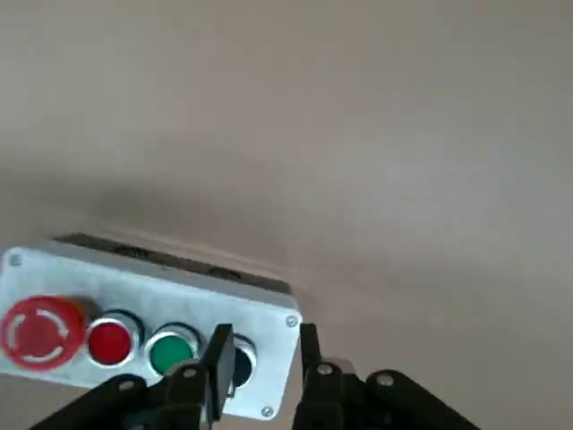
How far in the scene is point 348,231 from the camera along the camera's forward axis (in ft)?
0.886

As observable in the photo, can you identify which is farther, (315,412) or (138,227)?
(138,227)

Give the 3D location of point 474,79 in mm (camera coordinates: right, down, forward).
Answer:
(146, -108, 270)

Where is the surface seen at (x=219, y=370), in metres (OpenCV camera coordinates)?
(-0.024, 0.054, 0.122)

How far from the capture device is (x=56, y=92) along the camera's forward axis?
24.3 centimetres

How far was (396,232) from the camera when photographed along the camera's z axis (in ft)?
0.898

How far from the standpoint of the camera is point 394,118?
26.7 centimetres

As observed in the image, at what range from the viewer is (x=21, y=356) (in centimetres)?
17.0

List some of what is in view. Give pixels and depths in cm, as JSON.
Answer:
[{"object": "box", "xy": [207, 314], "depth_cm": 19.6}]

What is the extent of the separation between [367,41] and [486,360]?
10.89 inches

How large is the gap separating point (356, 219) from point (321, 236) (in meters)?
0.030

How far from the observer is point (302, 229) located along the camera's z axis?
0.267 metres

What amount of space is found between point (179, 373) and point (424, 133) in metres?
0.244

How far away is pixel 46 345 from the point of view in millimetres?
171

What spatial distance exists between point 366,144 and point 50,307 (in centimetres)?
22.6

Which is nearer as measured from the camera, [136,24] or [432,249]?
[136,24]

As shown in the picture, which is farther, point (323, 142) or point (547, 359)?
point (547, 359)

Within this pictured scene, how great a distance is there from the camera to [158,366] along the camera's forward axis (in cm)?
18.5
